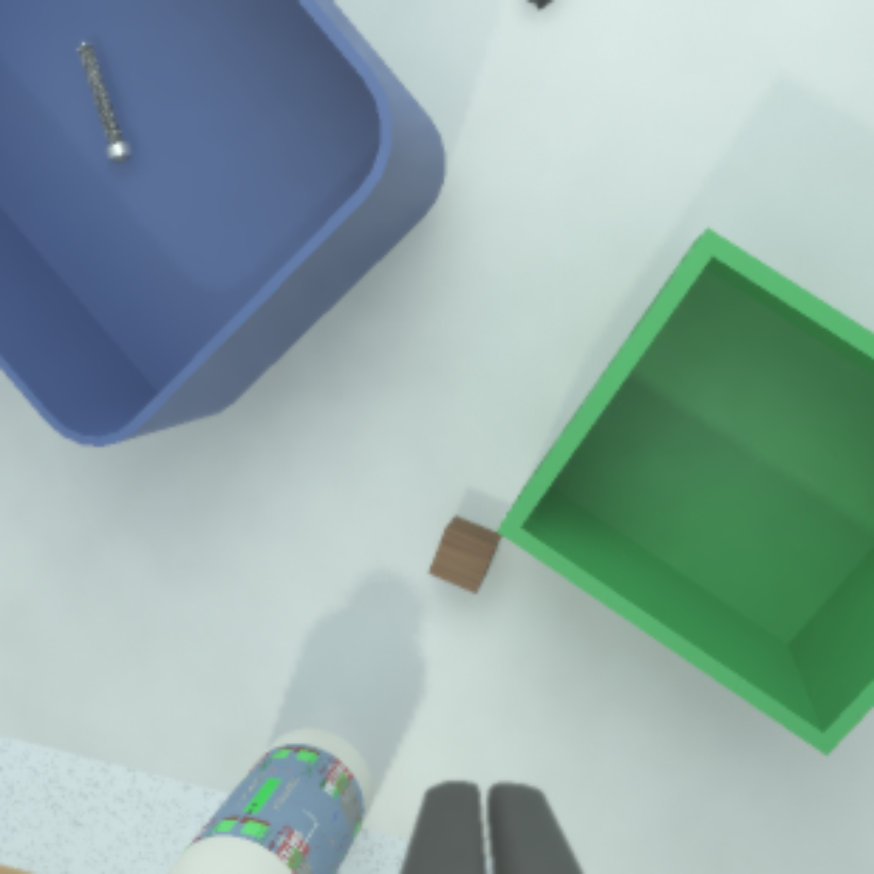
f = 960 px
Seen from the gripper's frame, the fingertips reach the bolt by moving twelve centimetres left, four centimetres up and thirty-one centimetres forward.
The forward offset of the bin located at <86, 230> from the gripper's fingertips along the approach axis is thirty-one centimetres.
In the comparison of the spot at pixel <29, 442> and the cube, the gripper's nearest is the cube.
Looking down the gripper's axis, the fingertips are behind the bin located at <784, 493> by twenty-three centimetres.
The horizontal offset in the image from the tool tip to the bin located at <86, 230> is fourteen centimetres left.
